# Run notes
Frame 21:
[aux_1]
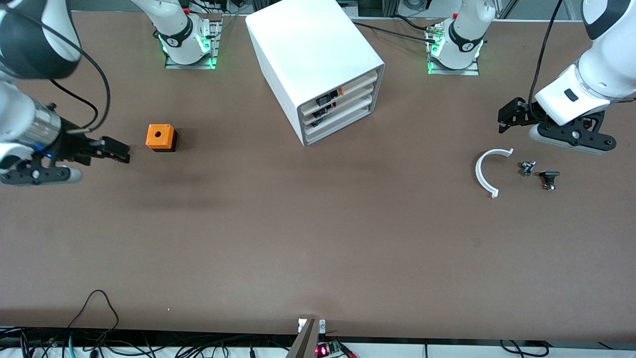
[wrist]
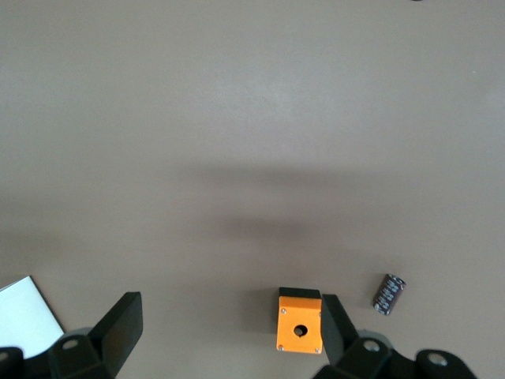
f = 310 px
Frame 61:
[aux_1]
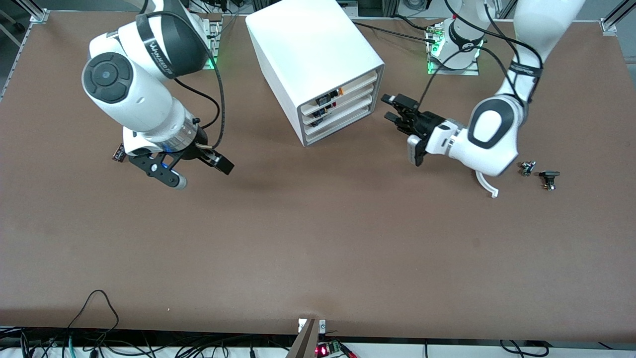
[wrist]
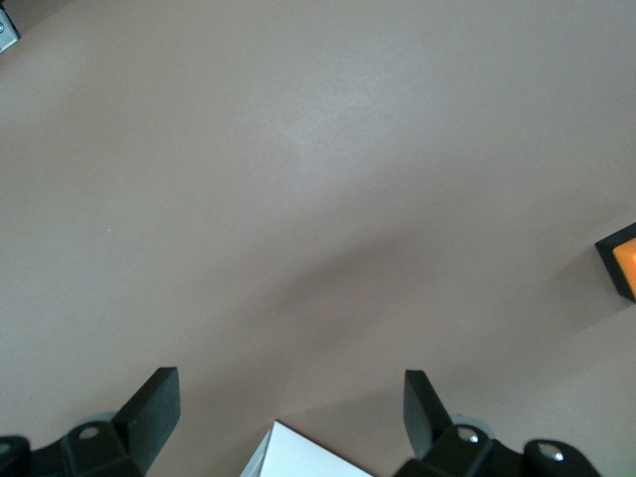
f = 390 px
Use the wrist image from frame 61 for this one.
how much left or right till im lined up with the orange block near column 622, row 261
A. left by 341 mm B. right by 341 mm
B. right by 341 mm
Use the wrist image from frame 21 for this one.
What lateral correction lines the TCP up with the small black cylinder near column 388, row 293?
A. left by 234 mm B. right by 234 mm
B. right by 234 mm
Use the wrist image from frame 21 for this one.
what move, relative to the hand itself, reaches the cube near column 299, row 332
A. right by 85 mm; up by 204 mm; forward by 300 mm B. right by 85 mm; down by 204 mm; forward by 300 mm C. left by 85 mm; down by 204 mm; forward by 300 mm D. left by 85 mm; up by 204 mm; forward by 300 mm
B. right by 85 mm; down by 204 mm; forward by 300 mm
